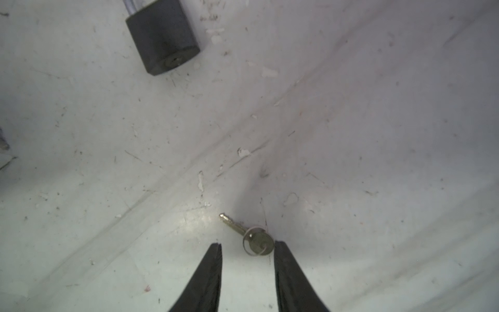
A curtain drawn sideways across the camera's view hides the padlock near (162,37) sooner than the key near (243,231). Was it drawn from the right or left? left
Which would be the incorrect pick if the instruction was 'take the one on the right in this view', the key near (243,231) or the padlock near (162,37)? the padlock
